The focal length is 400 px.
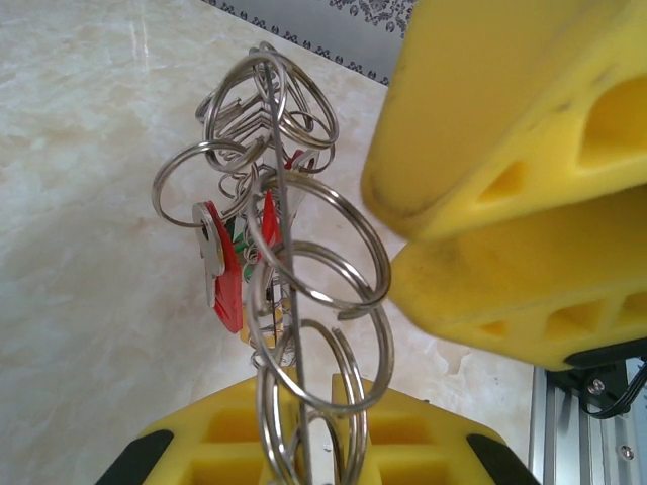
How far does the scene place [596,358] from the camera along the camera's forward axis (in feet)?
0.27

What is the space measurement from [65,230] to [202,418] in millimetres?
311

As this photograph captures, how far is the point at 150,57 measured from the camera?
0.48 metres

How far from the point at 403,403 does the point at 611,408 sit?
35.6cm

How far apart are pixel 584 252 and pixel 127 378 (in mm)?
275

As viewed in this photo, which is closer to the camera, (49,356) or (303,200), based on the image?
(49,356)

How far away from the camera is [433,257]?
0.08m

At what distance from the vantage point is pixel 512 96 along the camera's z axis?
0.138ft

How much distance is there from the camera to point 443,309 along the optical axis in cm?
6.9

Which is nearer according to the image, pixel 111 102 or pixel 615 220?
pixel 615 220

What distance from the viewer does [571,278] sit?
0.07 m

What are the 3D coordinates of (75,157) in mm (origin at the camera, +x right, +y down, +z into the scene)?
(-222, -82, 362)

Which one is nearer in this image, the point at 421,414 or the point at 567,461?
the point at 421,414

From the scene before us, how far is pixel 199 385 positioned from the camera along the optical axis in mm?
273

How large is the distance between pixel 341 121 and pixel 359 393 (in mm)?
455

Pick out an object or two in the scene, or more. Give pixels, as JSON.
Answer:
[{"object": "green tag", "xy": [243, 245]}, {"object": "red tag", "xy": [227, 273]}]

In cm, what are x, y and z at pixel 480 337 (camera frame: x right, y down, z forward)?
(3.0, 1.7, 7.2)

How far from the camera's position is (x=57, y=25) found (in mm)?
470
